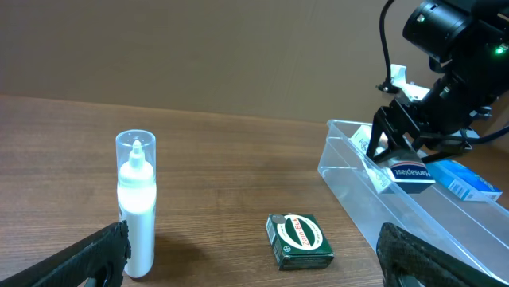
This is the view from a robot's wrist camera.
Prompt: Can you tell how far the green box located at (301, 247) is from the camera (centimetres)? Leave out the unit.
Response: 28.7

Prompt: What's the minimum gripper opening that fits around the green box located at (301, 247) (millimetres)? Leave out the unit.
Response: 66

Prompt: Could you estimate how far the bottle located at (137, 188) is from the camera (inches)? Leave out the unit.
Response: 7.8

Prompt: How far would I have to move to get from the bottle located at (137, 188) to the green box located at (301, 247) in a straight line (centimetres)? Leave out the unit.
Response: 18.5

